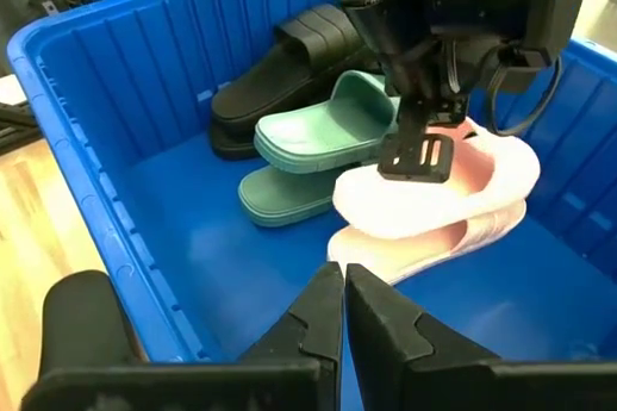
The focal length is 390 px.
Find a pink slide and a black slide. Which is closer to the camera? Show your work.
Pink slide: at (421, 222), depth ~ 33.5 cm
Black slide: at (321, 49), depth ~ 46.3 cm
Comparison: 33.5 < 46.3
Answer: pink slide
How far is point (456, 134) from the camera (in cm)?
37.6
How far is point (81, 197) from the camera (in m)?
0.26
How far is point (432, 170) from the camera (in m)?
0.29
